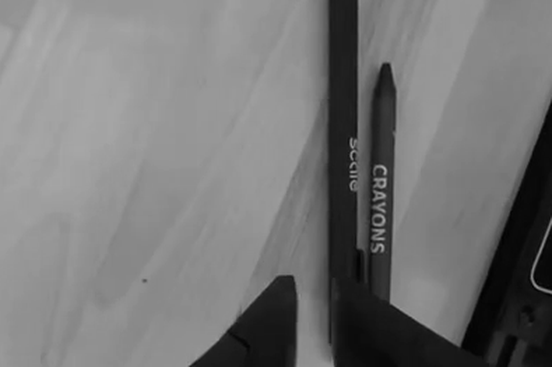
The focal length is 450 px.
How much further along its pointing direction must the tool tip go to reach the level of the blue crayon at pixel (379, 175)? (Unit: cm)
6.0 cm
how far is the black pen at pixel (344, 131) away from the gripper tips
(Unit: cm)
6.8 cm
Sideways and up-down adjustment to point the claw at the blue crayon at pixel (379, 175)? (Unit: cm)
right by 2.9 cm; up by 1.6 cm
